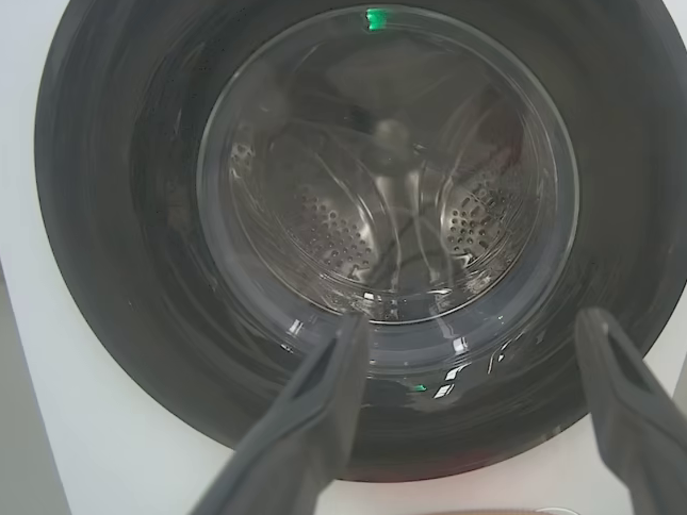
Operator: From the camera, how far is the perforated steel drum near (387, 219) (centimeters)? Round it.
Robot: 47
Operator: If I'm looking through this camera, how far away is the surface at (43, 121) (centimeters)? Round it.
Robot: 39
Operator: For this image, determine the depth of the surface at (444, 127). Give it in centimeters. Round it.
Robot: 42
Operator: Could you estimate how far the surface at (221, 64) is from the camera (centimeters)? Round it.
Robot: 39
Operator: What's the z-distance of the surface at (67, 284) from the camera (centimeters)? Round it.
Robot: 44
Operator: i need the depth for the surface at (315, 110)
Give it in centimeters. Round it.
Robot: 44
